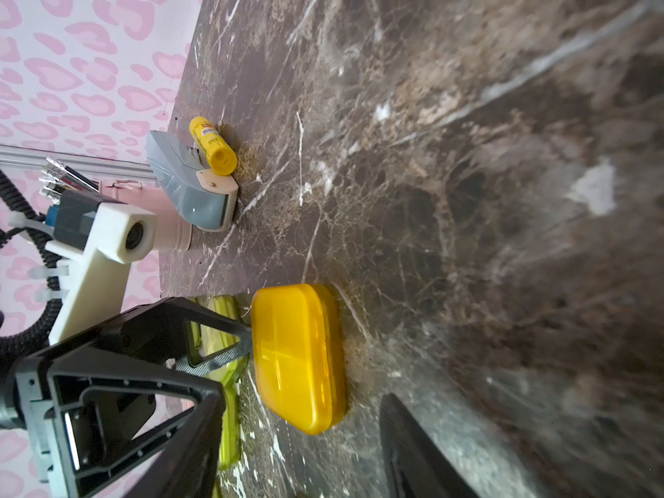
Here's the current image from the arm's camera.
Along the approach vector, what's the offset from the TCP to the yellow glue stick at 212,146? About 206 mm, forward only.
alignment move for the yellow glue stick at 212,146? Approximately 80 mm to the left and 53 mm up.
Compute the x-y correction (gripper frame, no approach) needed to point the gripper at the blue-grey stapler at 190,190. Aligning the claw with the blue-grey stapler at 190,190 in gripper coordinates takes 93 mm to the left and 24 mm up.
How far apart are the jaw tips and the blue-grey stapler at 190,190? It's 195 mm.
